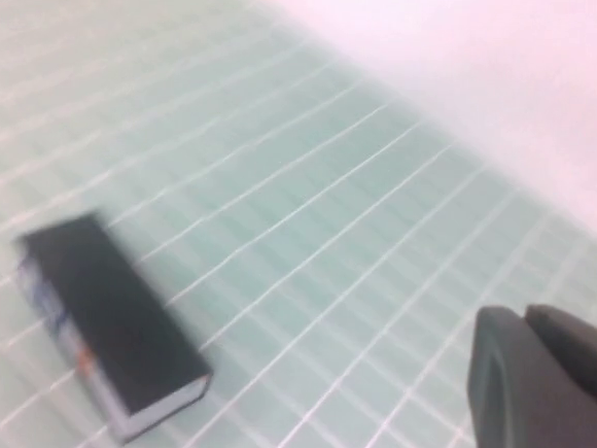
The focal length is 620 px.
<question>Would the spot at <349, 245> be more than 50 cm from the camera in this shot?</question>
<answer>yes</answer>
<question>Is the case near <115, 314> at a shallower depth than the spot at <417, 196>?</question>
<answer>yes</answer>
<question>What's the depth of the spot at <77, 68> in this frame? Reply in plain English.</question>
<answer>Its depth is about 69.1 cm.</answer>
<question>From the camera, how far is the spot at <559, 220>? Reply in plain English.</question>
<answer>The depth is 73.4 cm.</answer>
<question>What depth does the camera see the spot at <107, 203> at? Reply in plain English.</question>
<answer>Estimated at 56.8 cm.</answer>
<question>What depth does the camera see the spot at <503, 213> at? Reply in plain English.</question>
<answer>It's roughly 71.6 cm from the lens.</answer>
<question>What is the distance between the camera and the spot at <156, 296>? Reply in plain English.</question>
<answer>Approximately 45.2 cm.</answer>
